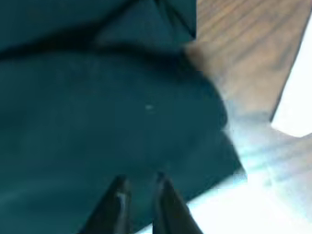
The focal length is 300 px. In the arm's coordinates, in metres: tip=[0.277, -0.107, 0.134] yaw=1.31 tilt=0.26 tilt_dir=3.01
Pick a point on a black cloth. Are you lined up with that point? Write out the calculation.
Black cloth: at (17, 89)
Where the gripper would land: (148, 102)
Gap right in the picture ~ -0.106 m
Gap up in the picture ~ 0.008 m
Picture right, in the arm's axes = (cos(yaw), sin(yaw)) = (cos(1.31), sin(1.31)) = (0.258, 0.966)
Picture up, in the arm's axes = (-sin(yaw), cos(yaw)) = (-0.966, 0.258)
Move = gap right * picture right + gap up * picture up = -0.106 * (0.258, 0.966) + 0.008 * (-0.966, 0.258) = (-0.035, -0.100) m
New position = tip + move = (0.277, -0.107) + (-0.035, -0.100) = (0.242, -0.207) m
Length of the move = sqrt((-0.035)**2 + (-0.100)**2) = 0.106 m
Lined up (within 0.02 m)? 0.106 >= 0.02, so no
